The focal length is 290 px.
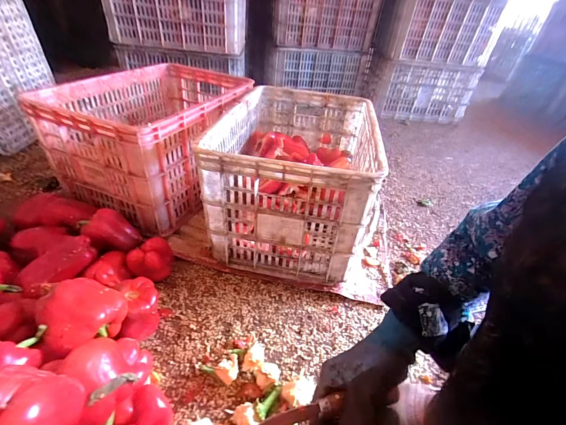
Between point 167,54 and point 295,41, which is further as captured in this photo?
point 295,41

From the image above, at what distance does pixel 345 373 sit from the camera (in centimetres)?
31.9

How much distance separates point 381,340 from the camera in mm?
317

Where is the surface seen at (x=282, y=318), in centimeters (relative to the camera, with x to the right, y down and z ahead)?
(-0.1, 21.9, 59.8)

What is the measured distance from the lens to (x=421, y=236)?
2.765 feet

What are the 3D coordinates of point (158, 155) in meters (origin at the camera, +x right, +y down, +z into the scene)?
(-0.267, -0.121, 0.618)

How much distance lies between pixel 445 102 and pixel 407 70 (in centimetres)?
29.1

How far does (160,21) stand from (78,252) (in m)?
1.016

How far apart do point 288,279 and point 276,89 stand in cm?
58.9

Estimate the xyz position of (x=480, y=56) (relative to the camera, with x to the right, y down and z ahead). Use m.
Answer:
(1.011, -0.799, 1.474)

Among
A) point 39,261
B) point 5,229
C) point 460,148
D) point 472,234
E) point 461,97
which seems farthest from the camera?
point 461,97

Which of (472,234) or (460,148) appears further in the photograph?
(460,148)

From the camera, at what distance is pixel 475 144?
1492mm

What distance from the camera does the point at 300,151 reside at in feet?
2.648

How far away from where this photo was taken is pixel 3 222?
650mm

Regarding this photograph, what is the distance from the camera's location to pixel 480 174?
1215 millimetres

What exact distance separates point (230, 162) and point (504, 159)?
1.431 meters

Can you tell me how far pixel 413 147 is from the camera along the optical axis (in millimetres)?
1330

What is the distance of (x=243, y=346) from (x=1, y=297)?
0.416 meters

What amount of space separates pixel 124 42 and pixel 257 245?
108.0cm

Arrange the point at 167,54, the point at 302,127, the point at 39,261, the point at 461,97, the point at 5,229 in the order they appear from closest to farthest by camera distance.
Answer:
the point at 39,261
the point at 5,229
the point at 302,127
the point at 167,54
the point at 461,97

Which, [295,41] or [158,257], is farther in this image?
[295,41]

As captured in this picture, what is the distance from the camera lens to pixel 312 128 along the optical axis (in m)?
0.942
